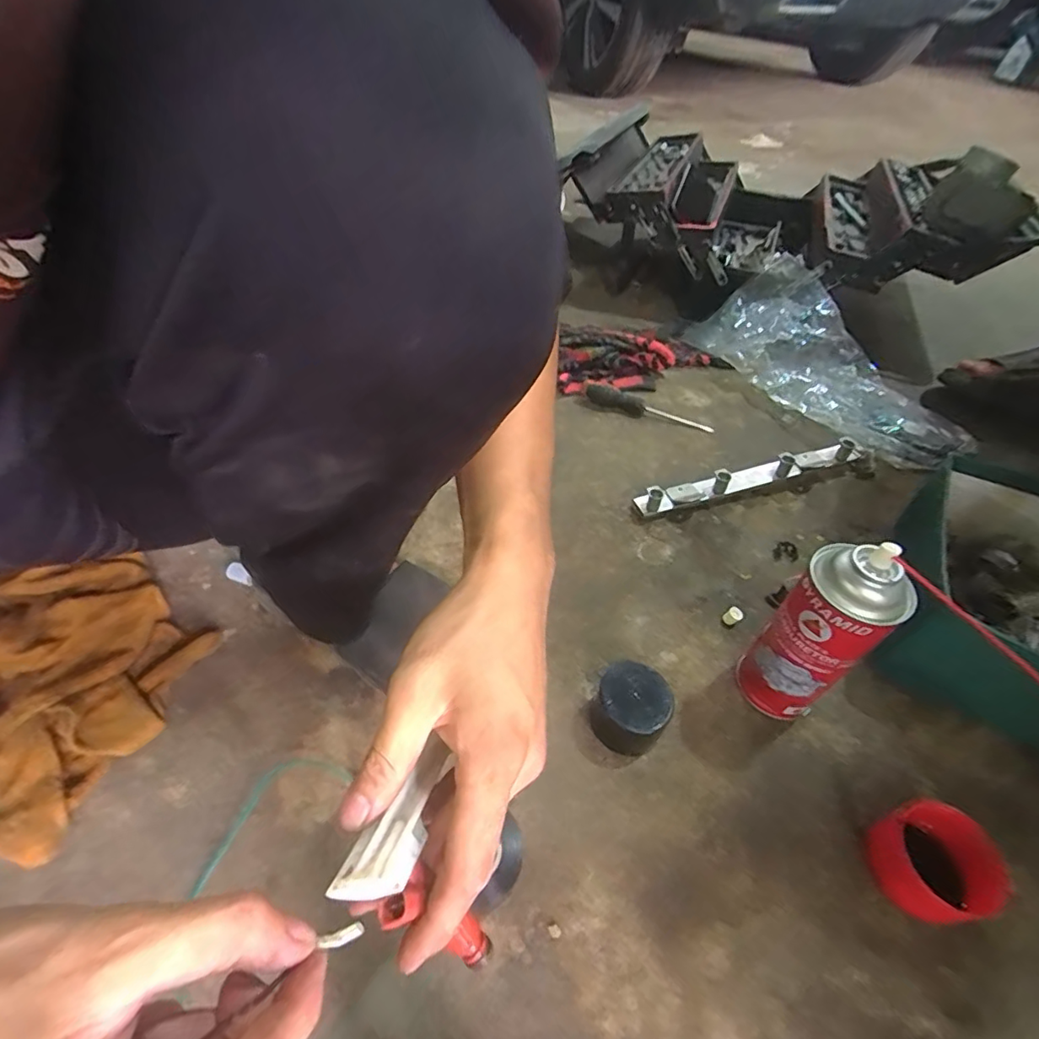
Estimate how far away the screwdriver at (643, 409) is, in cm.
75.6
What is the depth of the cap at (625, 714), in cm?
43.7
